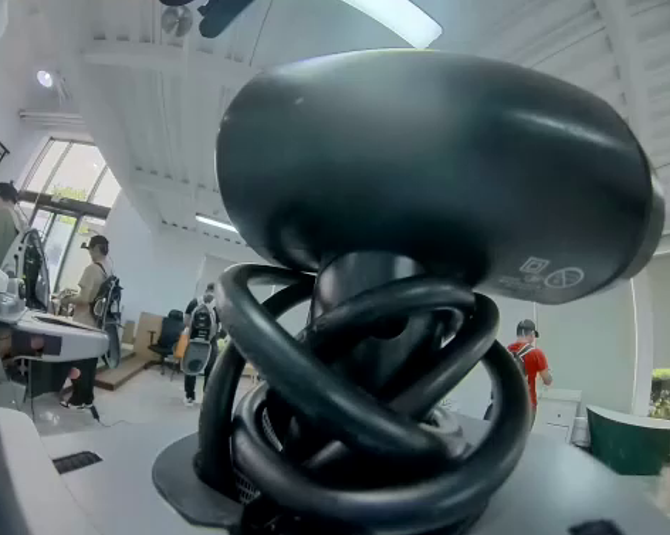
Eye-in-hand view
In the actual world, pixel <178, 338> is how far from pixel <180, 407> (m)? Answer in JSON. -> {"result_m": 1.84}
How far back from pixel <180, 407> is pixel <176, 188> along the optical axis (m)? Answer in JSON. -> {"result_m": 0.54}
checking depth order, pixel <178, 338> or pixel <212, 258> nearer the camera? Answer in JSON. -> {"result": "pixel <178, 338>"}
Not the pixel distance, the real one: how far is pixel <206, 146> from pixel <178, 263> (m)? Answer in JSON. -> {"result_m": 2.99}
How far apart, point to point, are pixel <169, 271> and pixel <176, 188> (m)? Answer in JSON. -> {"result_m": 2.16}
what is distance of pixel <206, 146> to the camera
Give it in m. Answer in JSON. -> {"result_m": 1.95}
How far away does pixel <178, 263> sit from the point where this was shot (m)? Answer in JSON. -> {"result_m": 3.90}
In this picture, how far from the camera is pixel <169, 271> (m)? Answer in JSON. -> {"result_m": 3.78}
